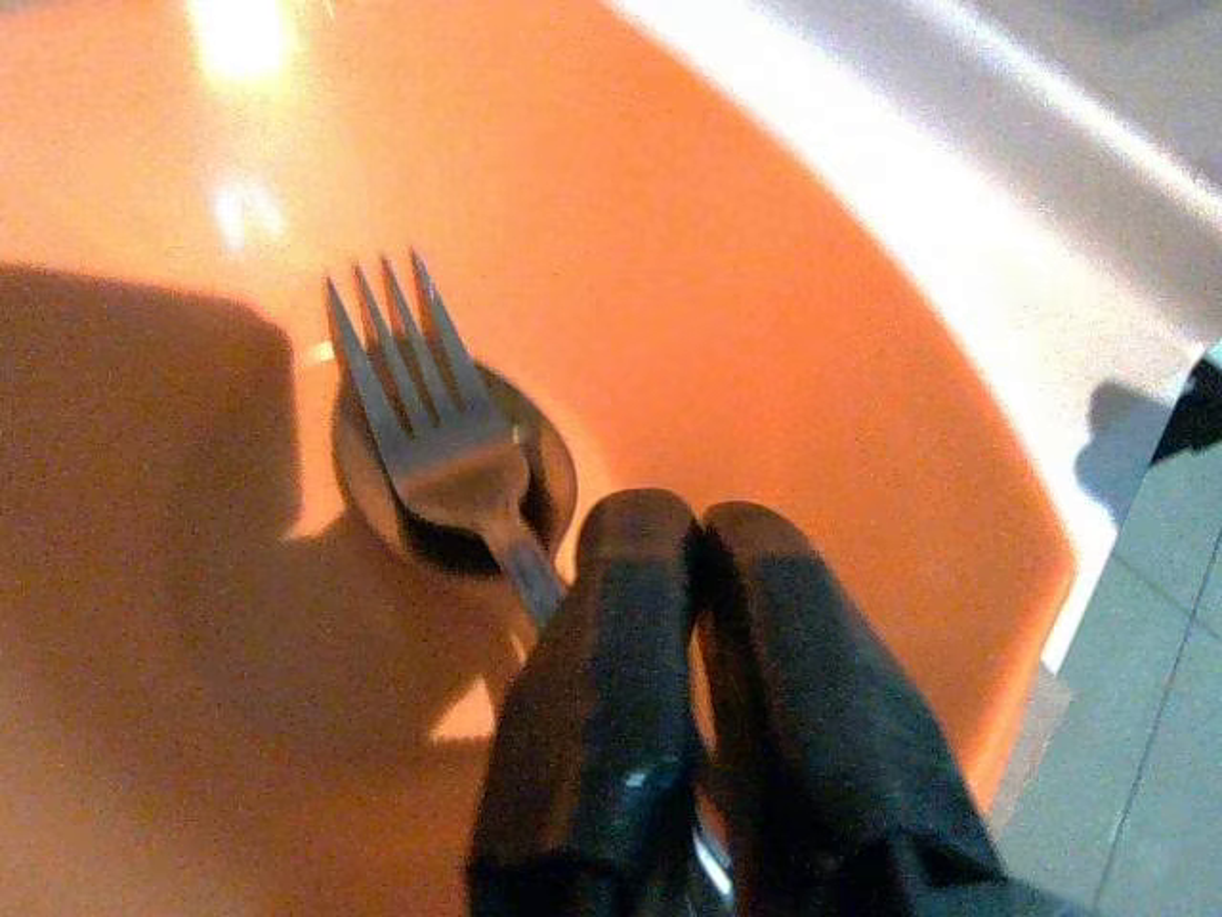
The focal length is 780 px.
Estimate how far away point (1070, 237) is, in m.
0.25
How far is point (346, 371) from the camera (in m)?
0.16
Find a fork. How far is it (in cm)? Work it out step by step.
Location: (455, 467)
Endpoints: (388, 472), (509, 421)
Span in the image = √((509 - 388)² + (472 - 421)²) = 131 px
Real span ≈ 2.5 cm
Distance from the camera = focal length × real span / span in the image = 780 × 2.5 / 131 = 14.9 cm
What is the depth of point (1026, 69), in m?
0.23
